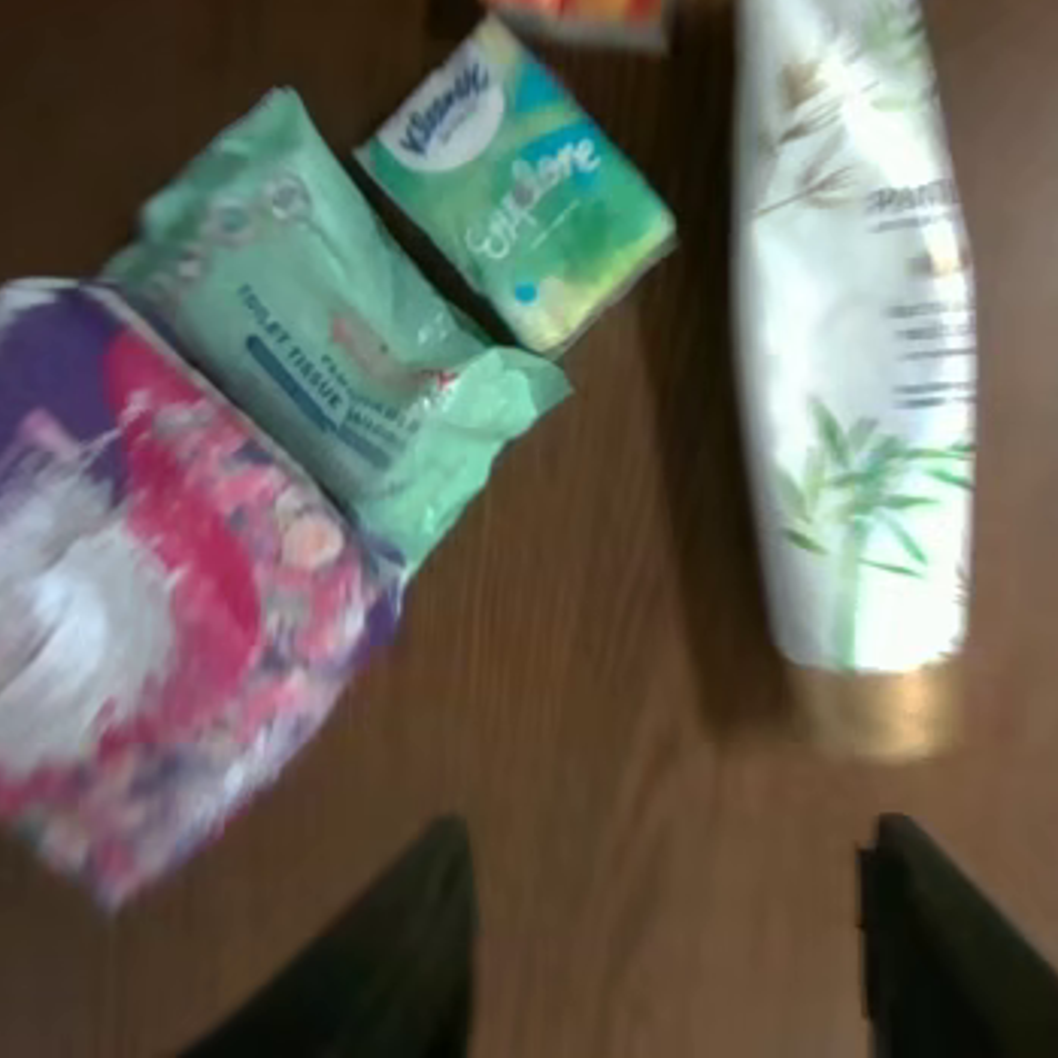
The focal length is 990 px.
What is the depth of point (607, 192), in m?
0.26
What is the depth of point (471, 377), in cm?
26.6
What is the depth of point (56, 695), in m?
0.25
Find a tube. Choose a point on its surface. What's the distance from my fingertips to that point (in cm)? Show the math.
Where the fingertips would meet: pixel (649, 870), depth ≈ 9.5 cm
Tube: pixel (853, 250), depth ≈ 24.3 cm
Ahead = object depth − fingertip depth = 24.3 − 9.5 = 14.8 cm
Right of the fingertips ≈ 5.0 cm
Down from the fingertips ≈ -9.9 cm
Total distance = √(ahead² + right² + down²) = √(14.8² + 5.0² + (-9.9)²) = 18.5 cm
